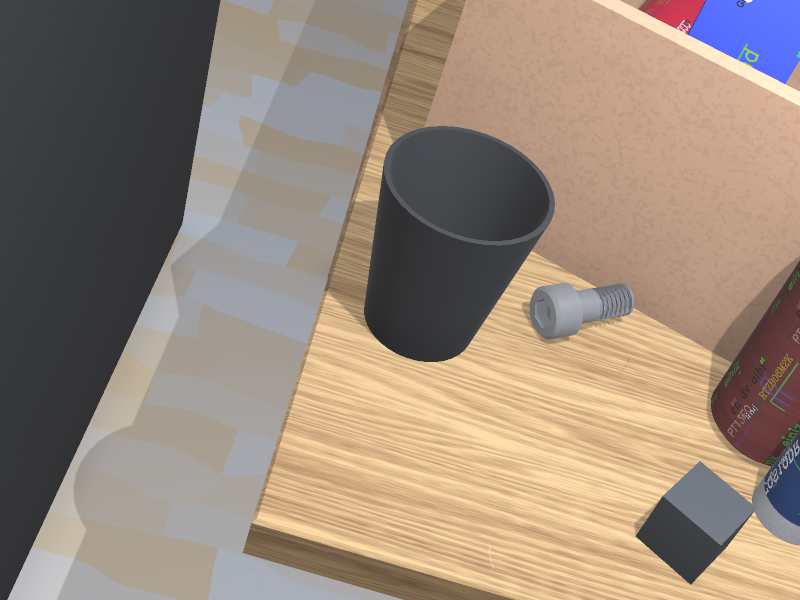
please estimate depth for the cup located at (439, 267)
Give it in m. 0.620 m
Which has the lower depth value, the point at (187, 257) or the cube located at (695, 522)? the cube located at (695, 522)
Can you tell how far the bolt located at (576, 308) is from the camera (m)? 0.703 m
